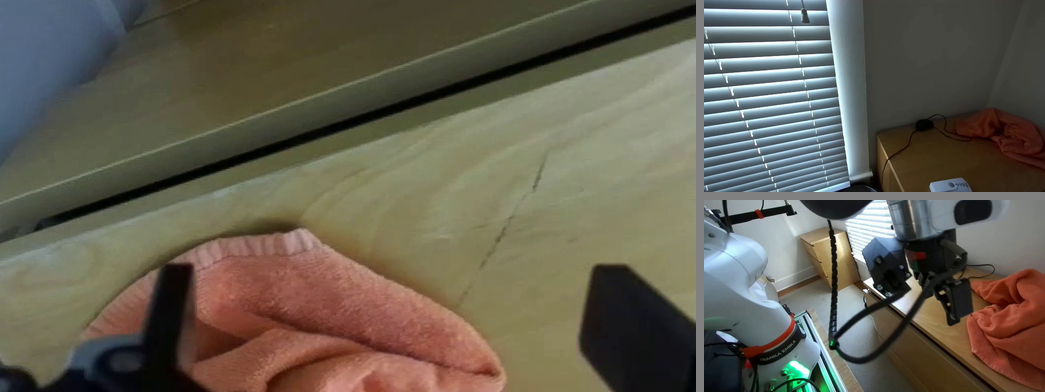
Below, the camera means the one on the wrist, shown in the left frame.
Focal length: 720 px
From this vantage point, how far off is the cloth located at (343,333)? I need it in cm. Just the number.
39.7
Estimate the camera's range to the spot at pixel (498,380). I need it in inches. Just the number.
16.9
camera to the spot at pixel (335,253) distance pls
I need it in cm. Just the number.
37.8
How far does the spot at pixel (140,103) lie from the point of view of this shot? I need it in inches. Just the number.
18.7
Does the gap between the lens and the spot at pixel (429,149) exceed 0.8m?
No.
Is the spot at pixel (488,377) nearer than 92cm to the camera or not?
Yes.
